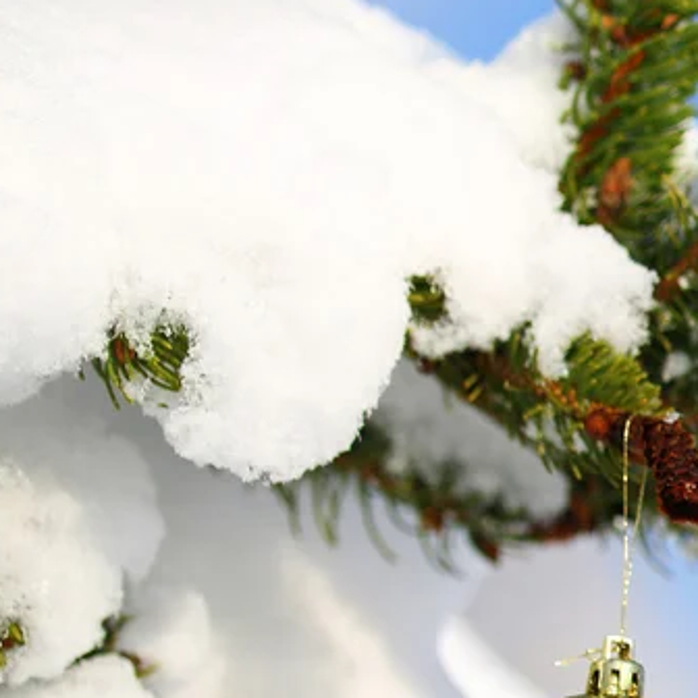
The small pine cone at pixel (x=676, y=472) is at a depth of 14 inches.
